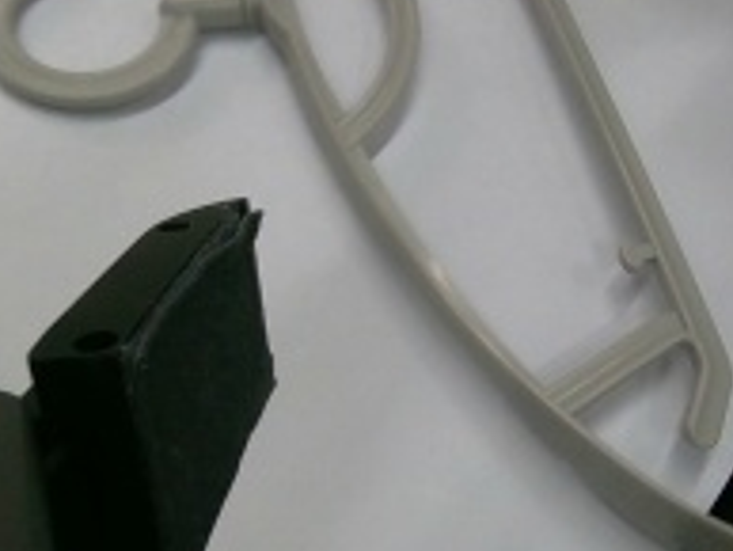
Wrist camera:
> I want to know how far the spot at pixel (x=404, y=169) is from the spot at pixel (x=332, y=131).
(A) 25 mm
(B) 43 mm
(A) 25 mm
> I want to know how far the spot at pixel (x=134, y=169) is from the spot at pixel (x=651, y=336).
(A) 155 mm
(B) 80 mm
(A) 155 mm
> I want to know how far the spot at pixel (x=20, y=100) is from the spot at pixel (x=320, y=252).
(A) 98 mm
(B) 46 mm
(A) 98 mm
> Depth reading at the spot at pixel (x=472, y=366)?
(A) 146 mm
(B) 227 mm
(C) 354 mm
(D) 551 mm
(B) 227 mm
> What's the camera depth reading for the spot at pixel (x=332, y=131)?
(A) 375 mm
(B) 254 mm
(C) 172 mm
(B) 254 mm
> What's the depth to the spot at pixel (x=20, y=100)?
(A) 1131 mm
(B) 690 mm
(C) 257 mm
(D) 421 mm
(C) 257 mm
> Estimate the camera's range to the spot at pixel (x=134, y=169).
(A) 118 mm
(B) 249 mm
(B) 249 mm
